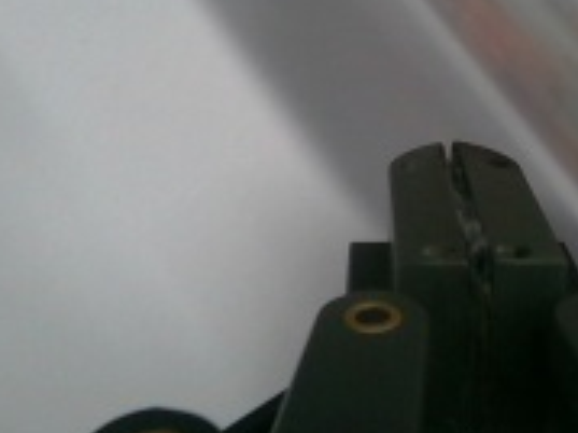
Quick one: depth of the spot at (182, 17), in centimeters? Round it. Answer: around 14 centimeters
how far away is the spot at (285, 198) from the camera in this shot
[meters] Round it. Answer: around 0.13 meters
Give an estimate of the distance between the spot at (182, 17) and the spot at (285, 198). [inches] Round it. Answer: around 2 inches
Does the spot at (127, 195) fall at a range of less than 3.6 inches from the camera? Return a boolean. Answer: false
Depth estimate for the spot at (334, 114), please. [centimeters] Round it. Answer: around 14 centimeters
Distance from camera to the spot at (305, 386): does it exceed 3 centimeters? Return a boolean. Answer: true
